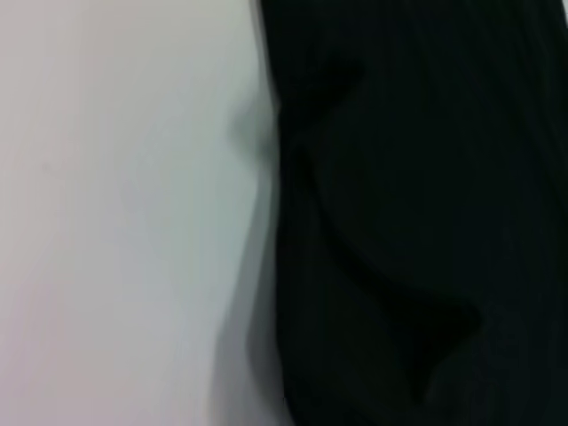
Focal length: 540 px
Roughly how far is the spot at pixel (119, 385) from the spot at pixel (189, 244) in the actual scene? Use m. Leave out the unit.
0.053

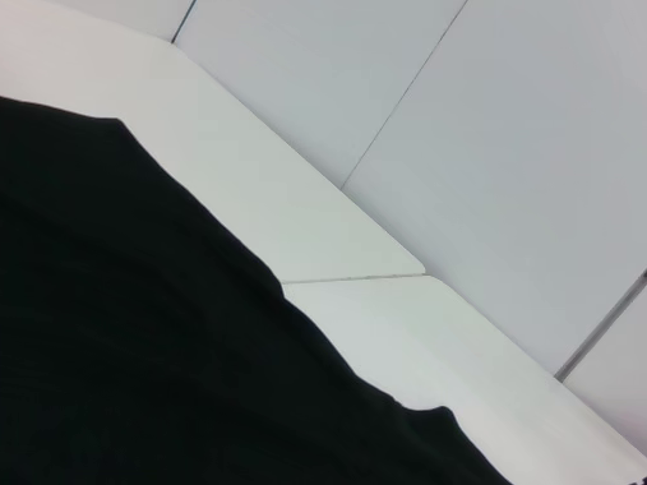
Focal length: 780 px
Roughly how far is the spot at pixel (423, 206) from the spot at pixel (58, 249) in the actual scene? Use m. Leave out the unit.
0.599

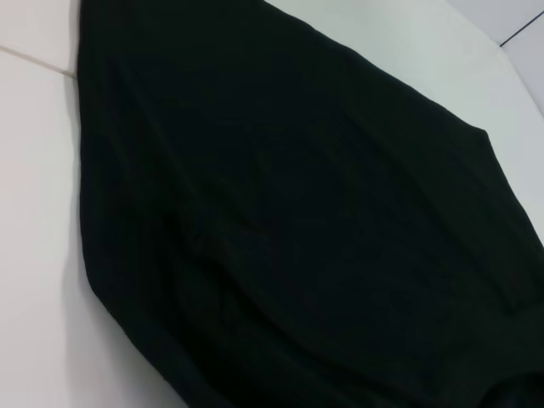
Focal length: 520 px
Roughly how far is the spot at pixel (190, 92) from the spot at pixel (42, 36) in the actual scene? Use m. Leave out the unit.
0.091

